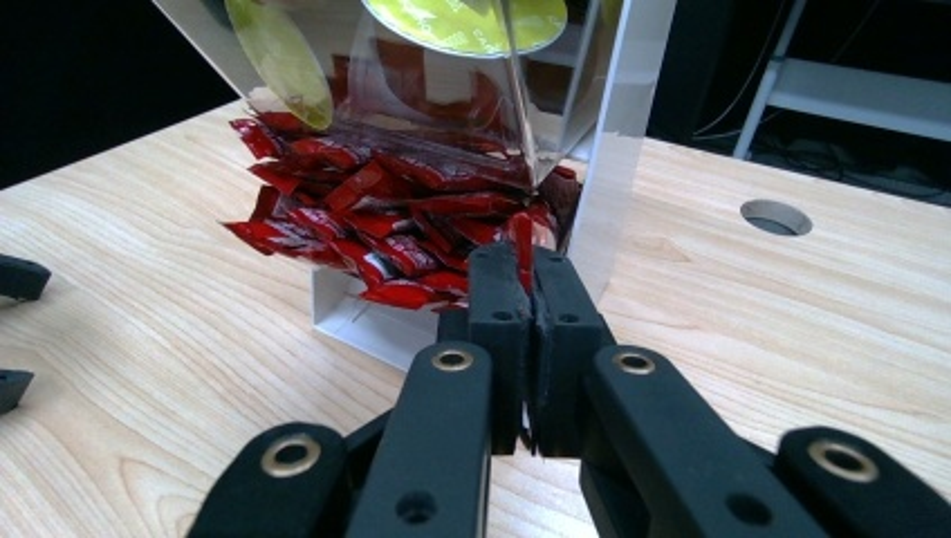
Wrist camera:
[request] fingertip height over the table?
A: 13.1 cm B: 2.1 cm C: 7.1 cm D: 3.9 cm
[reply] A
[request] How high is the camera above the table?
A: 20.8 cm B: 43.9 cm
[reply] A
